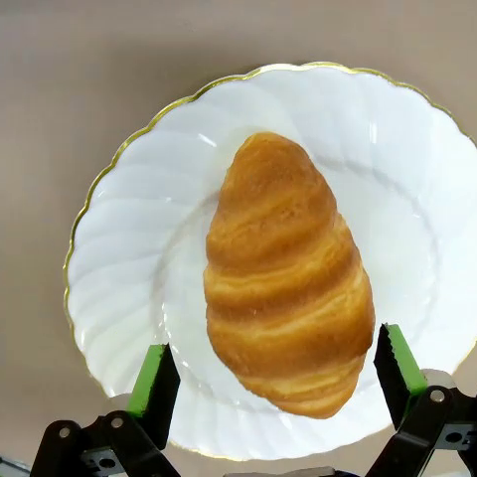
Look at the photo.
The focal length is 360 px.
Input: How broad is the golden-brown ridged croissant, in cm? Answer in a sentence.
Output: The estimated width of the golden-brown ridged croissant is 6.2cm.
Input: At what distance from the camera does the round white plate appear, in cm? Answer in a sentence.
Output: The distance between the lens and the round white plate is 14.2cm.
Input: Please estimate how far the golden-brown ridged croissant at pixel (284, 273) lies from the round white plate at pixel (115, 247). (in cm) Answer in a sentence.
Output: A straight line from the golden-brown ridged croissant to the round white plate would be 7.0cm long.
